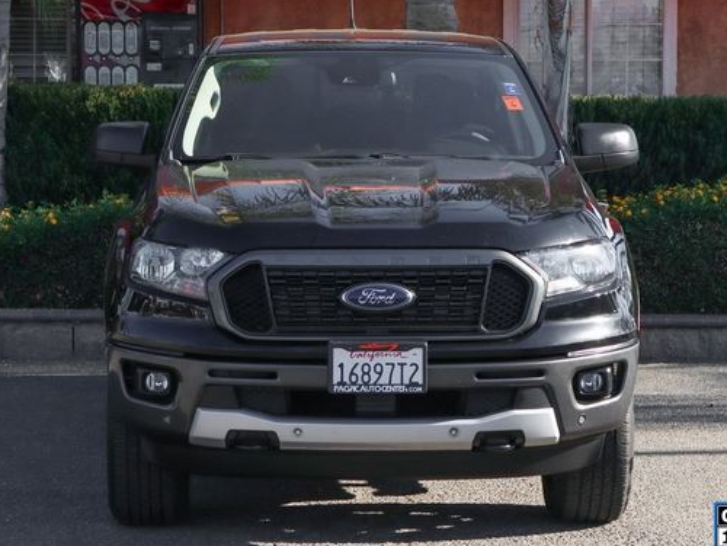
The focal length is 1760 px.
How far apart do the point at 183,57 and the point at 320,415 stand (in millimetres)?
12686

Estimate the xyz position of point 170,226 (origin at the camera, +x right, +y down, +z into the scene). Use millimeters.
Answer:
(-684, -165, 6247)

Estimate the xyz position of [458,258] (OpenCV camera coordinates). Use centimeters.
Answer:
(33, -5, 601)

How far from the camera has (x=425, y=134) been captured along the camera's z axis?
24.4 feet

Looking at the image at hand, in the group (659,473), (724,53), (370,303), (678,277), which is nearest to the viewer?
(370,303)

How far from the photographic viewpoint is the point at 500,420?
5947 mm

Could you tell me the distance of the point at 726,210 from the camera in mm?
11295

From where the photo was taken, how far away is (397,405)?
6.00 meters

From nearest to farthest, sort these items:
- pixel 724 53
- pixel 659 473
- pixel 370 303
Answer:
pixel 370 303
pixel 659 473
pixel 724 53

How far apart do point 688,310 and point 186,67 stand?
8420 mm

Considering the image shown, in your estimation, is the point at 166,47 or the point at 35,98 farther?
the point at 166,47

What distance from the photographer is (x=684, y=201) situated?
37.5 ft

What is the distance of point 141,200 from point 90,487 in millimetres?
1303

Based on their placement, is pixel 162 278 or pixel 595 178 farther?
pixel 595 178

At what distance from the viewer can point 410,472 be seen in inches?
239

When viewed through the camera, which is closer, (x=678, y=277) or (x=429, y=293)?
(x=429, y=293)

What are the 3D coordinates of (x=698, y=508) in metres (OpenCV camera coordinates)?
(1.32, 0.93, 6.94)

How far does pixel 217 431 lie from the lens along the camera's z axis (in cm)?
597

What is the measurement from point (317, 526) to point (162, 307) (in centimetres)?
113

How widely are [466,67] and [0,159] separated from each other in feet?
22.1

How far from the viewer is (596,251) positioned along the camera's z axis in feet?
20.5

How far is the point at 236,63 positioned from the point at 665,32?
1101 centimetres

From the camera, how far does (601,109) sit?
1475cm
